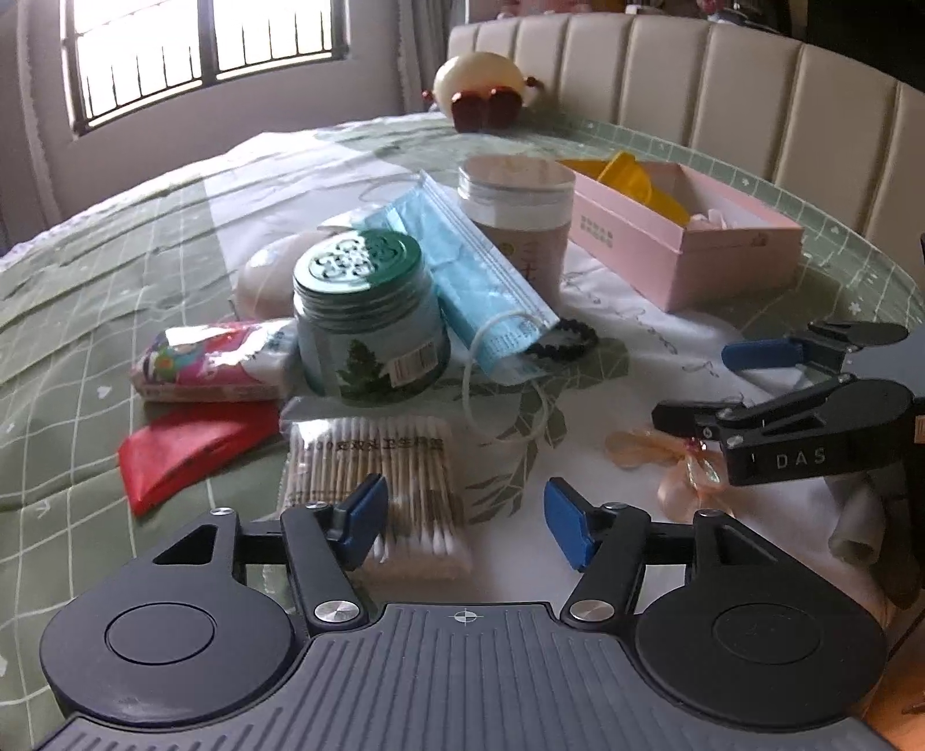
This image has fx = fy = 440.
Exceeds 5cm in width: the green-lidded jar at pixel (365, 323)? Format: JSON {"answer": true}
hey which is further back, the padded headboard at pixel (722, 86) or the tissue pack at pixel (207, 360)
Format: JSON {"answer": "padded headboard"}
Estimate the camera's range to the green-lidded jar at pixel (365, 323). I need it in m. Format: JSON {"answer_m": 0.190}
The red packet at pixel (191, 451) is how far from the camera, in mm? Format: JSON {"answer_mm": 187}
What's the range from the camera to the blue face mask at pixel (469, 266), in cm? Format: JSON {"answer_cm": 23.9}
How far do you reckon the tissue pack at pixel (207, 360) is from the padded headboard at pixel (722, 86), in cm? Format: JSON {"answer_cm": 85.5}
